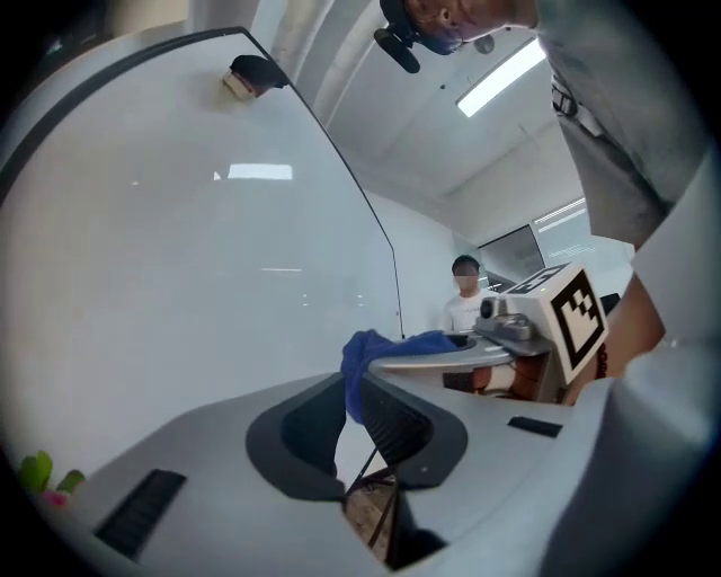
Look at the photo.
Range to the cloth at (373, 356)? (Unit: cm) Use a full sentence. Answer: The depth of the cloth at (373, 356) is 12.0 cm.
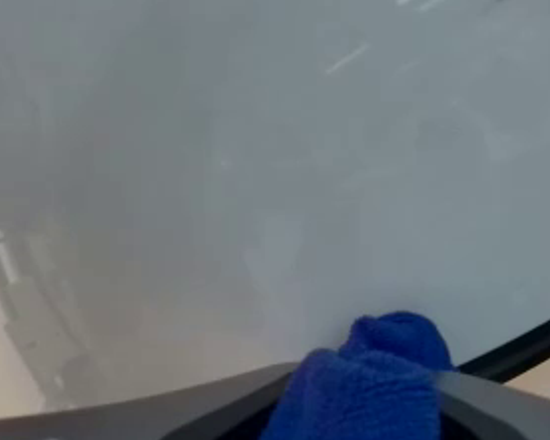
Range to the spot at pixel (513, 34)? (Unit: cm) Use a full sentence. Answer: The depth of the spot at pixel (513, 34) is 9.6 cm.
